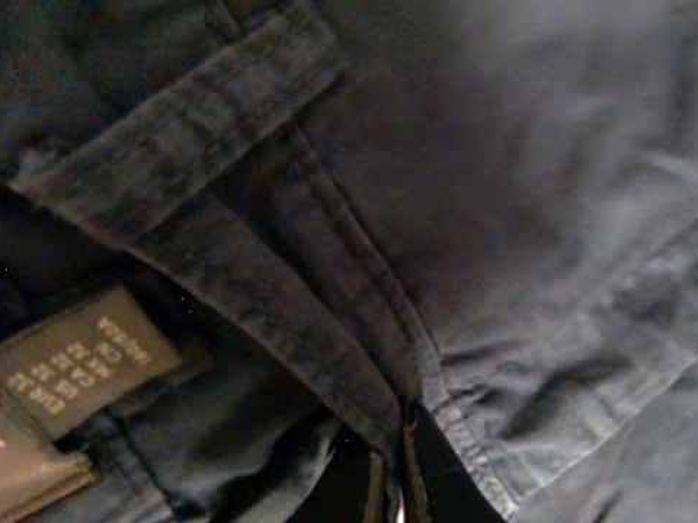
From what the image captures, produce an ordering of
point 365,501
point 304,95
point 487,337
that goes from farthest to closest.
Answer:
point 487,337 → point 304,95 → point 365,501

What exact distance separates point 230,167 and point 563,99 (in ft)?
0.25

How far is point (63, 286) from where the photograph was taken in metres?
0.08

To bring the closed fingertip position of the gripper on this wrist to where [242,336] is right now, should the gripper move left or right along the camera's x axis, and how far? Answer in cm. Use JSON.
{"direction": "left", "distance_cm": 2.8}

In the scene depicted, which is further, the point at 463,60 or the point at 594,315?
the point at 594,315

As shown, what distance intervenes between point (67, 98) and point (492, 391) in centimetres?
10.0

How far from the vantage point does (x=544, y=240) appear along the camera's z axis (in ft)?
0.35

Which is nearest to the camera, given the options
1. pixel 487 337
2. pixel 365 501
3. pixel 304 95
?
pixel 365 501

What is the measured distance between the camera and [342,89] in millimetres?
89

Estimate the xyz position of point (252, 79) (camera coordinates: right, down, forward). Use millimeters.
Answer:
(-16, -30, 79)

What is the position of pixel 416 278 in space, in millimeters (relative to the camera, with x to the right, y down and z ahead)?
(15, 4, 100)

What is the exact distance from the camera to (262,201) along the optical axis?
0.09 meters

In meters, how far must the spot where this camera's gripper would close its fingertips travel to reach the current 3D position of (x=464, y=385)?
0.02

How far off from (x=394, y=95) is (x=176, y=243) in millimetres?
49

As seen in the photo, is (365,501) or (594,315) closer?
(365,501)

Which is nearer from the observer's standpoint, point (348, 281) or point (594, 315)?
point (348, 281)

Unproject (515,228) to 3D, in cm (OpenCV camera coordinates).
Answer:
(3.8, -0.7, 10.5)

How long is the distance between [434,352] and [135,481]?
61 mm

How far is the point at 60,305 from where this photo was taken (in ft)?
0.26

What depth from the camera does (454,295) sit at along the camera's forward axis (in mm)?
102

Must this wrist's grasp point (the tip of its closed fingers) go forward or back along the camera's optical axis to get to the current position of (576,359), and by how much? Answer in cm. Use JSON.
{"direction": "forward", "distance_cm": 2.2}

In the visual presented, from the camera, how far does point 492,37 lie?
0.308ft

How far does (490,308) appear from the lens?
105 mm

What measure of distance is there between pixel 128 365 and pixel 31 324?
0.01 meters

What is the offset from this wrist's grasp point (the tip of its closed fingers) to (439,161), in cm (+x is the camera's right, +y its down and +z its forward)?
(1.1, -5.5, 0.3)

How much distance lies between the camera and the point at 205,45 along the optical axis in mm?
78
